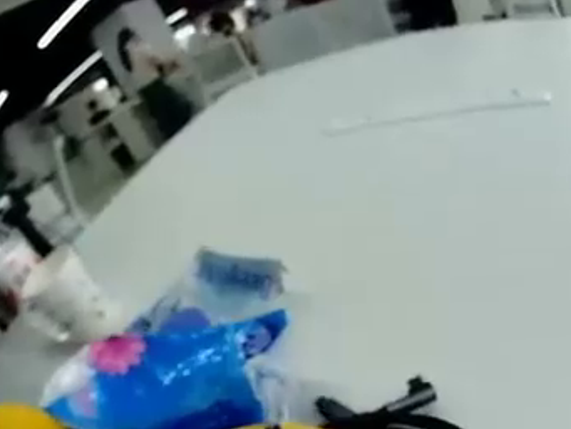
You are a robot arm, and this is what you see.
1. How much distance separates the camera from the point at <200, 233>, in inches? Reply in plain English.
Relative to the camera, the point at <200, 233> sits at a depth of 14.5in.
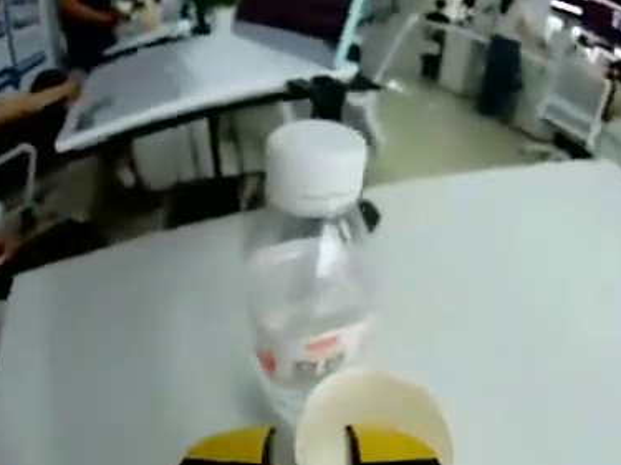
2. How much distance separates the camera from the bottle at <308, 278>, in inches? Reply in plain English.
Relative to the camera, the bottle at <308, 278> sits at a depth of 4.7in.
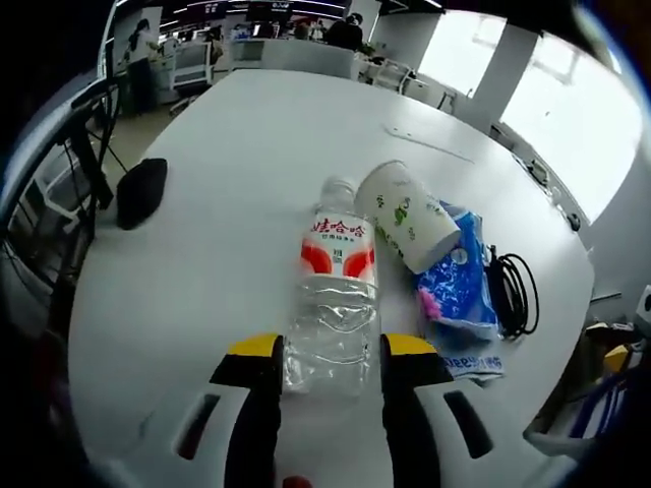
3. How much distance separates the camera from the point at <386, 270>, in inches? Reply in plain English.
Relative to the camera, the point at <386, 270> sits at a depth of 7.5in.
